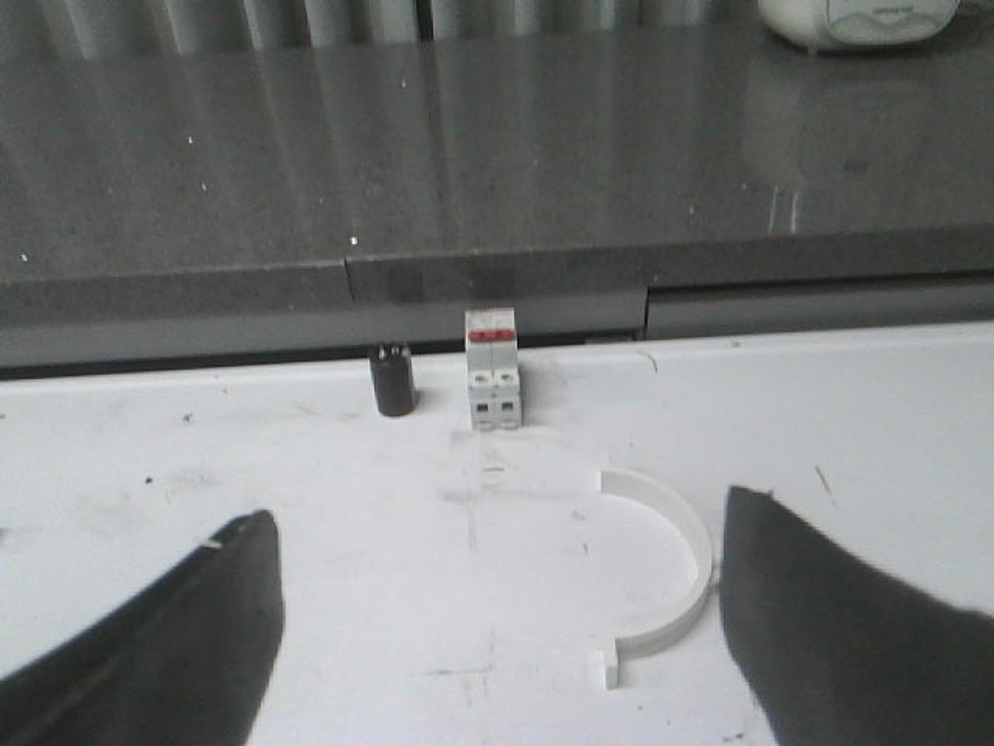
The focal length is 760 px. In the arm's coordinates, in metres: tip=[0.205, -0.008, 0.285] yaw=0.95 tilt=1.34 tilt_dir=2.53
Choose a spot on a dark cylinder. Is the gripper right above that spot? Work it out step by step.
Dark cylinder: at (389, 356)
Spot straight below the gripper: below the image
Gap right in the image ≈ -0.091 m
Gap up in the image ≈ 0.361 m
Image right, in the arm's axes = (cos(yaw), sin(yaw)) = (cos(0.95), sin(0.95)) = (0.582, 0.813)
Image up, in the arm's axes = (-sin(yaw), cos(yaw)) = (-0.813, 0.582)
Move = gap right × image right + gap up × image up = -0.091 × (0.582, 0.813) + 0.361 × (-0.813, 0.582) = (-0.346, 0.136) m
New position = tip + move = (0.205, -0.008) + (-0.346, 0.136) = (-0.141, 0.128) m
Distance to move = √((-0.346)² + 0.136²) = 0.372 m
Lined up (within 0.02 m)? 0.372 ≥ 0.02, so no
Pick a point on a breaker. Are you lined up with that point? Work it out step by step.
Breaker: at (491, 333)
Spot straight below the gripper: below the image
Gap right in the image ≈ -0.018 m
Gap up in the image ≈ 0.356 m
Image right, in the arm's axes = (cos(yaw), sin(yaw)) = (cos(0.95), sin(0.95)) = (0.582, 0.813)
Image up, in the arm's axes = (-sin(yaw), cos(yaw)) = (-0.813, 0.582)
Move = gap right × image right + gap up × image up = -0.018 × (0.582, 0.813) + 0.356 × (-0.813, 0.582) = (-0.300, 0.193) m
New position = tip + move = (0.205, -0.008) + (-0.300, 0.193) = (-0.095, 0.185) m
Distance to move = √((-0.300)² + 0.193²) = 0.357 m
Lined up (within 0.02 m)? 0.357 ≥ 0.02, so no
